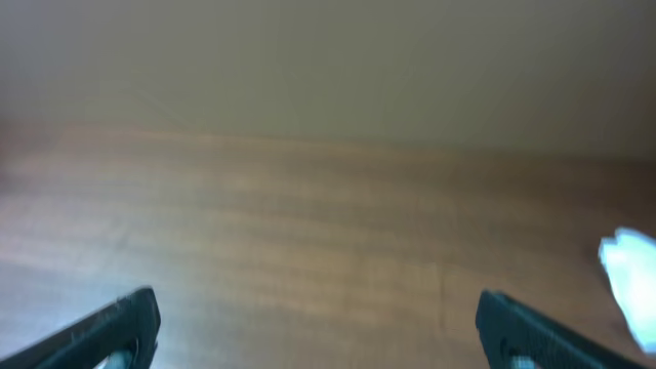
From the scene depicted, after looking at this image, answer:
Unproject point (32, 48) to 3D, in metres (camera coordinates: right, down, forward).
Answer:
(-0.588, -0.271, 0.663)

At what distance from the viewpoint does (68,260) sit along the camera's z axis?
44.5 centimetres

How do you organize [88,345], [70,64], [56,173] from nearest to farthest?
[88,345], [56,173], [70,64]

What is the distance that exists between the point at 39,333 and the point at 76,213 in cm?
21.1

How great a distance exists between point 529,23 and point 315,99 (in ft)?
1.18

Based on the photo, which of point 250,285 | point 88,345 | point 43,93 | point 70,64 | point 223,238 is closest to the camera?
point 88,345

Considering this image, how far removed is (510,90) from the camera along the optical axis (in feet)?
1.81

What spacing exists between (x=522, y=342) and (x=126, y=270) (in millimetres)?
474

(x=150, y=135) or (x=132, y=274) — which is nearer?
(x=132, y=274)

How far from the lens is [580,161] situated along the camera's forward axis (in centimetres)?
60.7

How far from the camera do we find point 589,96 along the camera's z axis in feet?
1.76

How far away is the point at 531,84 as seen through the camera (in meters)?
0.54

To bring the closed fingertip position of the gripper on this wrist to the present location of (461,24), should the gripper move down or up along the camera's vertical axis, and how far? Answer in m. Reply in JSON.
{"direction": "up", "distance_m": 0.278}

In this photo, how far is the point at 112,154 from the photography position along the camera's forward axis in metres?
0.66

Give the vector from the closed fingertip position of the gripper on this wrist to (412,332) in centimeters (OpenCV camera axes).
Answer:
(9.5, 12.7, 26.4)

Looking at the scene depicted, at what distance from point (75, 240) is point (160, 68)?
35.0cm

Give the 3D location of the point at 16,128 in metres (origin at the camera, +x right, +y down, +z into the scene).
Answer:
(-0.707, -0.126, 0.757)

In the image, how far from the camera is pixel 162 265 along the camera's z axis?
1.430 feet

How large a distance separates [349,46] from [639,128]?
50.6 centimetres

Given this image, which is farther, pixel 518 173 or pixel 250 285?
pixel 518 173

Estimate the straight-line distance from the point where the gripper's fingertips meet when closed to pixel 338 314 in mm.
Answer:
304

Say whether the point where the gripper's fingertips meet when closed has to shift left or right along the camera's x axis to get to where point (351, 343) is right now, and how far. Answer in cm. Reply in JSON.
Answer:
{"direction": "right", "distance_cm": 2.8}

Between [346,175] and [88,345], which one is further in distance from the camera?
[346,175]

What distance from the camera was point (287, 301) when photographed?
391 millimetres

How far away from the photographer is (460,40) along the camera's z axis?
517mm

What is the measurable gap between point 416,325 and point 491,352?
0.30 meters

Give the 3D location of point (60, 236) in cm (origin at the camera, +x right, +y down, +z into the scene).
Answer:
(-38.7, 7.7, 48.3)
